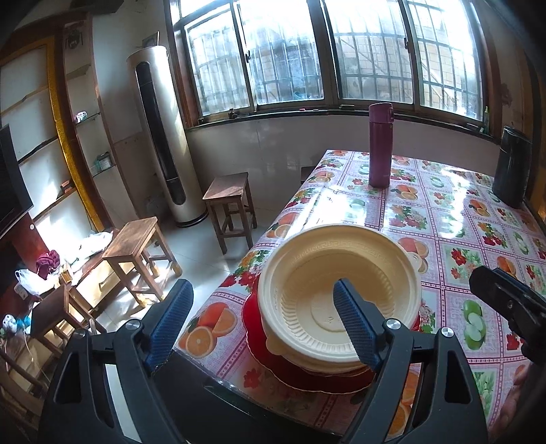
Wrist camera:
Input: Are the camera and the purple flask at (x=381, y=143) more than 0.7 m apart? Answer yes or no.
Output: no
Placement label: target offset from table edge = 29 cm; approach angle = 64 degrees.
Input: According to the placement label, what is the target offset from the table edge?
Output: The target offset from the table edge is 29 cm.
Input: Taking 0.92 m as the threshold, is the tall white air conditioner at (x=160, y=136) beyond it from the camera? Answer yes or no.
Output: yes
Input: nearer the camera? the cream plastic bowl at (x=317, y=273) or the table at (x=443, y=219)
Output: the cream plastic bowl
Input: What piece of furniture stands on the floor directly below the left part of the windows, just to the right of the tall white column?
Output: It is a wooden stool.
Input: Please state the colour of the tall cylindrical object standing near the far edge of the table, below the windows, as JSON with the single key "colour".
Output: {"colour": "purple"}
Input: When you look at this photo, can you tell me which of the two, the surface at (x=207, y=375) or the surface at (x=234, y=160), is positioned farther away from the camera that took it?
Output: the surface at (x=234, y=160)
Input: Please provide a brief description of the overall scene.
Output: The photograph shows an indoor room with a table covered by a patterned cloth, on which several household items are placed. Large windows extend along the far wall, and wooden stools stand on the floor to the left. Dark gripper fingers are visible in the foreground.
